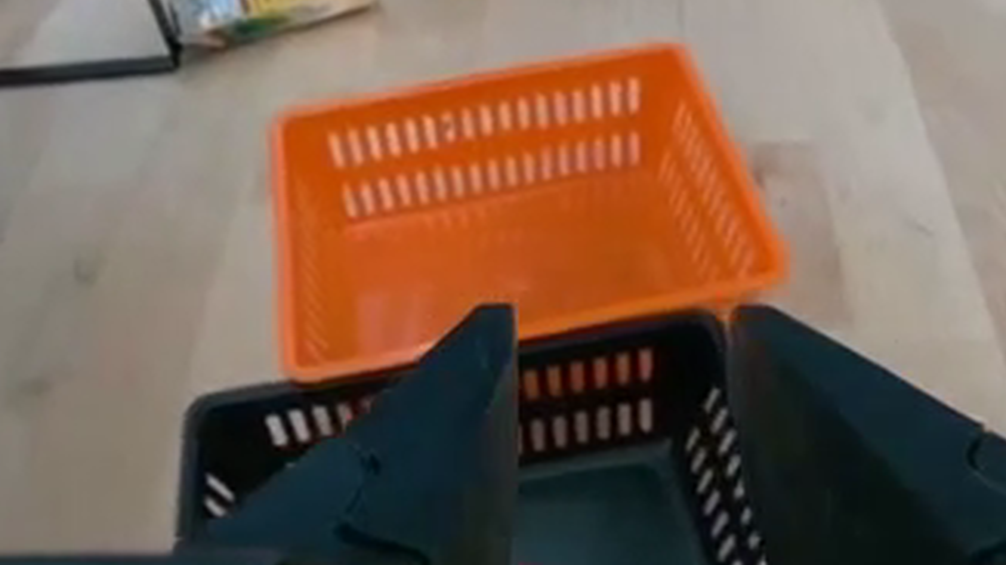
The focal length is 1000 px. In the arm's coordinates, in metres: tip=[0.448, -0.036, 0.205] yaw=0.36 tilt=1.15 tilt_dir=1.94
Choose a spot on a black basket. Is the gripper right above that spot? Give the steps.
Black basket: at (631, 523)
Where the gripper would land: below the image
Offset right in the image ≈ 0.013 m
Offset up in the image ≈ 0.078 m
Image right, in the arm's axes = (cos(yaw), sin(yaw)) = (cos(0.36), sin(0.36)) = (0.936, 0.352)
Image up, in the arm's axes = (-sin(yaw), cos(yaw)) = (-0.352, 0.936)
Move = offset right × image right + offset up × image up = 0.013 × (0.936, 0.352) + 0.078 × (-0.352, 0.936) = (-0.015, 0.078) m
Goal = tip + move = (0.448, -0.036) + (-0.015, 0.078) = (0.433, 0.042) m
Length of the move = √((-0.015)² + 0.078²) = 0.079 m
Lined up (within 0.02 m)? 0.079 ≥ 0.02, so no
